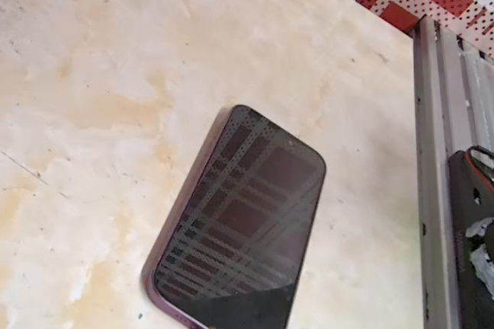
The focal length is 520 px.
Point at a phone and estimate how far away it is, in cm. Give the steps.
Position in the image: (223, 270)
Endpoints: (183, 202), (304, 261)
Apparent size = √((304 − 183)² + (261 − 202)²) = 135 px
Physical size ≈ 7.2 cm
Distance = focal length × physical size ÷ apparent size = 520 × 7.2 ÷ 135 = 27.7 cm
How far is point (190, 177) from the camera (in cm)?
28.6
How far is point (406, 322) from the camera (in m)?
0.295
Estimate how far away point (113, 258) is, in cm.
24.1
